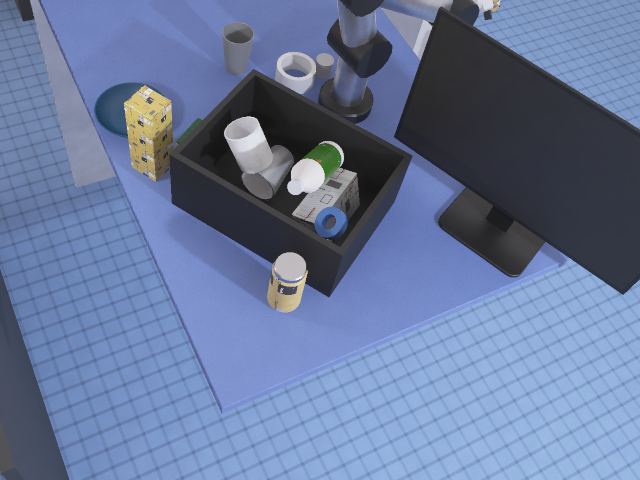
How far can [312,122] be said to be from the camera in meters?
1.577

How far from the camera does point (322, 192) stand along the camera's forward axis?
59.16 inches

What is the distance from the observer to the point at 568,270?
2767 millimetres

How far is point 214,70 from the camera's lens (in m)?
1.786

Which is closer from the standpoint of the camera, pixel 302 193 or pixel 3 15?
pixel 302 193

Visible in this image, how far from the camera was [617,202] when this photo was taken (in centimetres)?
136.5

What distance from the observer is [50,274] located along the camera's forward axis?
2.450 m

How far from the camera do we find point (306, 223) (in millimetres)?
1464

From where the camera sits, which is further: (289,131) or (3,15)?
(3,15)

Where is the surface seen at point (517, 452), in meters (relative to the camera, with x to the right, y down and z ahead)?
(0.645, 0.695, 2.348)

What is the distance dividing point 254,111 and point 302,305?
482 mm

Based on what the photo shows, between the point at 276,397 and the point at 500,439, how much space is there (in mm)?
750

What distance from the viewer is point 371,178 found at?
160.7 centimetres

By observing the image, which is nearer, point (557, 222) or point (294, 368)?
point (294, 368)

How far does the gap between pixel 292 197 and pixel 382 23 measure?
656 millimetres

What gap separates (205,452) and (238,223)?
102.5 centimetres

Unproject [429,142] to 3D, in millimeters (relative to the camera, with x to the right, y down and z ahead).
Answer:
(242, -216, 1588)
